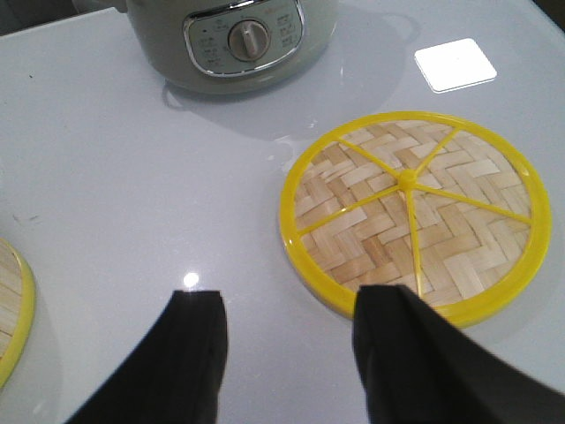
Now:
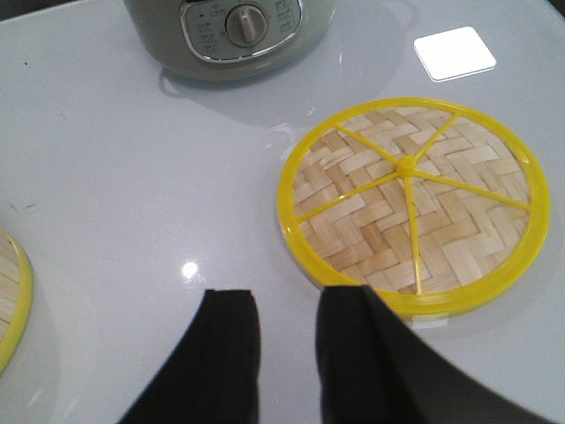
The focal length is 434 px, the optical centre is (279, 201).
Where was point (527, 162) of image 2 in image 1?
[527, 174]
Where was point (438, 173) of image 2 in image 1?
[439, 186]
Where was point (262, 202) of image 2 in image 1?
[264, 215]
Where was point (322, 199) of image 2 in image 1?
[324, 211]
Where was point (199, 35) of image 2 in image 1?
[202, 50]
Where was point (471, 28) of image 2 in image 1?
[472, 40]
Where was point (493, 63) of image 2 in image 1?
[494, 74]
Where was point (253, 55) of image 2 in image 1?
[256, 69]
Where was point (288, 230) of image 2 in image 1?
[290, 242]
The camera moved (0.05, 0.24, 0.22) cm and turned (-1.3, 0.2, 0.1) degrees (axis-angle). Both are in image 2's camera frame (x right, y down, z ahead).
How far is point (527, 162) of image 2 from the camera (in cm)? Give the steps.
Match in image 1: (527, 174)
Lens distortion: small
Without the rotation = (527, 174) rotated by (1.3, -0.2, -0.1) degrees = (525, 164)
Shift in x = 525 - 527 = -2 px, too small to triangulate
Estimated depth ≈ 36.6 cm
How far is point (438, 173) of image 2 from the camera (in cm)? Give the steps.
Match in image 1: (439, 186)
Lens distortion: small
Without the rotation = (439, 186) rotated by (1.3, -0.2, -0.1) degrees = (437, 176)
Shift in y = 176 - 173 = 3 px, too small to triangulate
Estimated depth ≈ 35.4 cm
